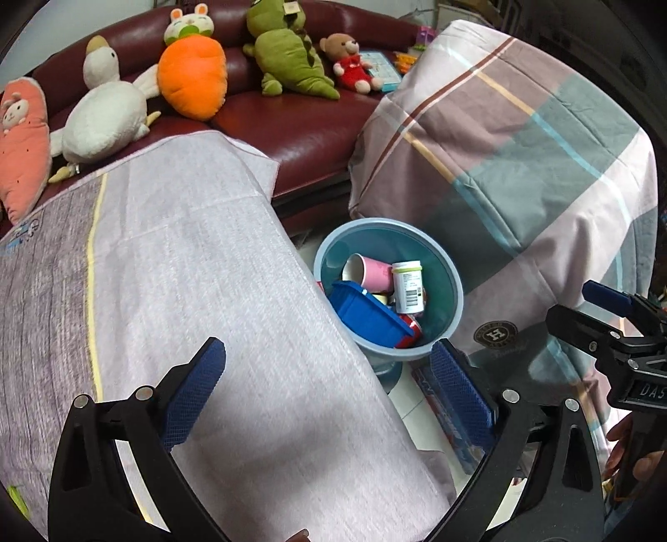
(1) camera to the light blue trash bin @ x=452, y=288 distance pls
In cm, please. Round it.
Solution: About 37 cm from the camera.
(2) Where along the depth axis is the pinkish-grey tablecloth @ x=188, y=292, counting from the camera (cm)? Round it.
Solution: That's 24 cm.
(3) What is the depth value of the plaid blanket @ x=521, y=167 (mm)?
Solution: The plaid blanket @ x=521, y=167 sits about 290 mm away.
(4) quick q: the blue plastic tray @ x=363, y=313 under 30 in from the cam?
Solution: yep
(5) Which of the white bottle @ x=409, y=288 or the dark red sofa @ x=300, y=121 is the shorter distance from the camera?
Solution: The white bottle, I think.
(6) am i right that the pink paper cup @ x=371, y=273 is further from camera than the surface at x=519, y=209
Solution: yep
